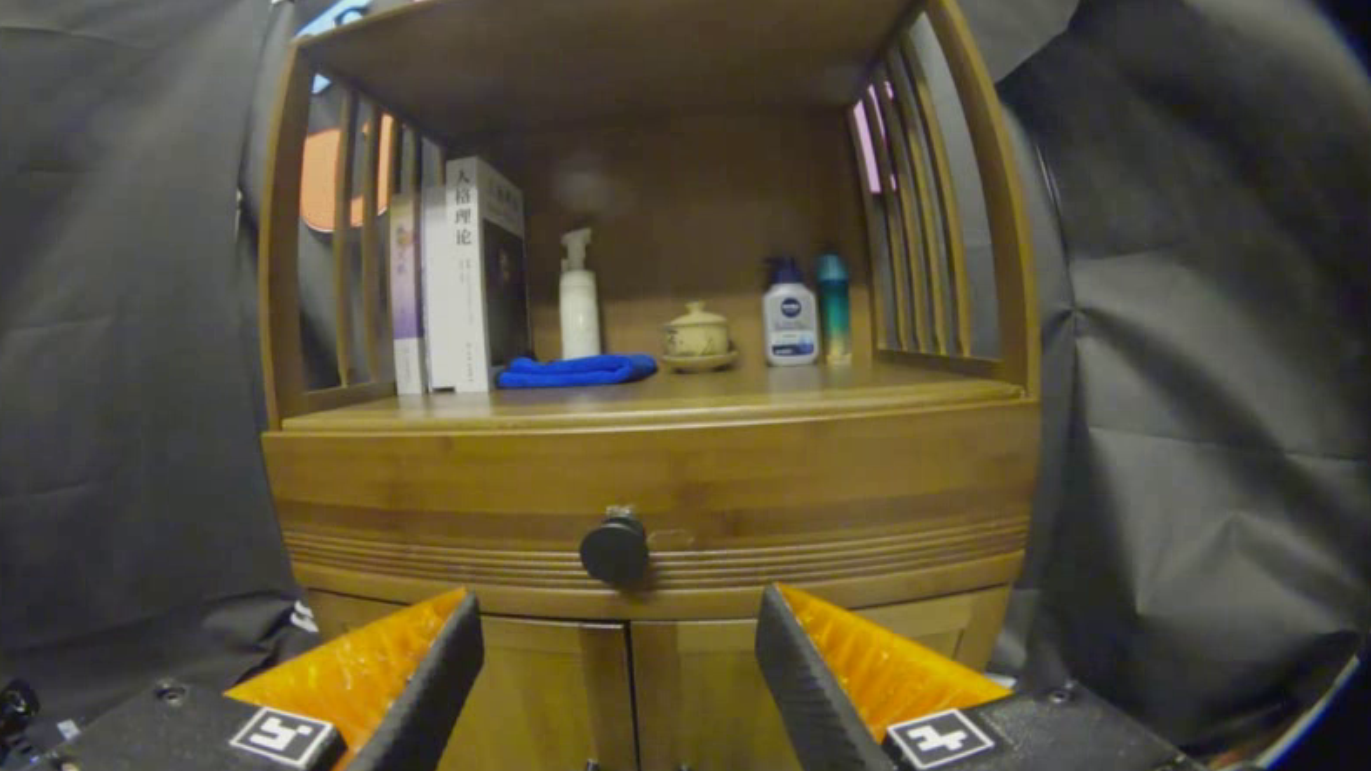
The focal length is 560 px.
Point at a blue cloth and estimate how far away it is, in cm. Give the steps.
Location: (587, 371)
Edge pixels: (500, 373), (655, 369)
Apparent size = sqrt((655 - 500)^2 + (373 - 369)^2) = 155 px
True size ≈ 16.2 cm
Distance from the camera = focal length * true size / apparent size = 560 * 16.2 / 155 = 58.5 cm
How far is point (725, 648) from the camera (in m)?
0.31
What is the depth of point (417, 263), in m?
0.55
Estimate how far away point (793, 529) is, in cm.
30.3
